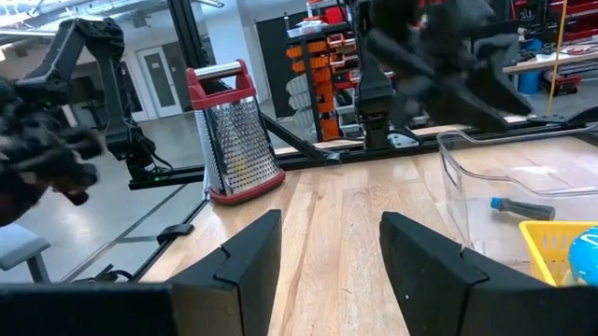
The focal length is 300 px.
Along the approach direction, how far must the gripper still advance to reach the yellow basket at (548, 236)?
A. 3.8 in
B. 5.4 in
B. 5.4 in
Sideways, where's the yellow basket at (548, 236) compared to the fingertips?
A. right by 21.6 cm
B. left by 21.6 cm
A. right by 21.6 cm
